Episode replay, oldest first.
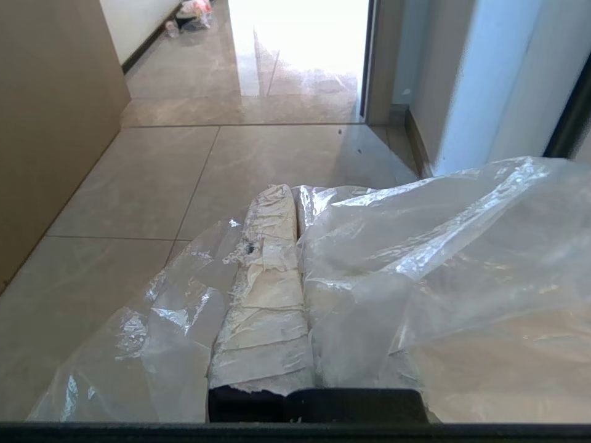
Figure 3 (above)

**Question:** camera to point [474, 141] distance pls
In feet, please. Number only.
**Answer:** 2.8

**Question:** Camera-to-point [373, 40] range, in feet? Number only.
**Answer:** 4.2

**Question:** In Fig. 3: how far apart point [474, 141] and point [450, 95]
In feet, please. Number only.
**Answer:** 0.7

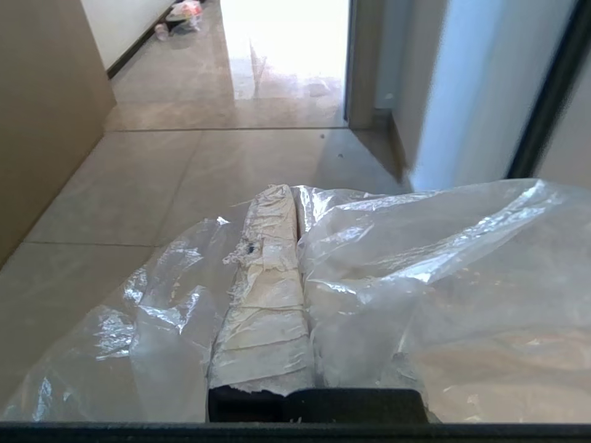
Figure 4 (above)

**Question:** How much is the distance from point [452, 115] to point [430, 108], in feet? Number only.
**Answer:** 0.5

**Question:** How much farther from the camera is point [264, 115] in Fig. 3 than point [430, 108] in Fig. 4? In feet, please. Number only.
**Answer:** 1.9

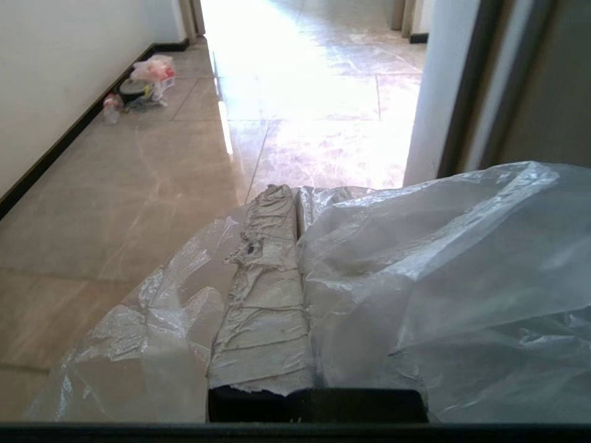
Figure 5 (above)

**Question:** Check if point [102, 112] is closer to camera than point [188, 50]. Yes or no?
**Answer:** Yes.

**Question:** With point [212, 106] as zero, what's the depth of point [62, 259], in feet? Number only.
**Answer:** -2.0

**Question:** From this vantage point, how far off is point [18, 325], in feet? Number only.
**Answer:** 2.9

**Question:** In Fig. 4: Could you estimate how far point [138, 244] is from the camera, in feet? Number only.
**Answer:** 3.5

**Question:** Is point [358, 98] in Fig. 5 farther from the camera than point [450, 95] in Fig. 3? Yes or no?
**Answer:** Yes.

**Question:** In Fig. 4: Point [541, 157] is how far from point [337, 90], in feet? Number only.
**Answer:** 3.6

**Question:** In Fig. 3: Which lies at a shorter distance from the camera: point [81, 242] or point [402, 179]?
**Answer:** point [81, 242]

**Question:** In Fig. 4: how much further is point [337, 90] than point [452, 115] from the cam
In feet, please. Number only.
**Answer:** 2.9

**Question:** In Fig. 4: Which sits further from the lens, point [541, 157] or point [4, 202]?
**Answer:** point [4, 202]

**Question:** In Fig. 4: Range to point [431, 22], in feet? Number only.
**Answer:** 3.1

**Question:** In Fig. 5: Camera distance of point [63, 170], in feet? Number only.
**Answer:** 4.4

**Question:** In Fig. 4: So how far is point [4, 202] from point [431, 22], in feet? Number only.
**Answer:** 3.9

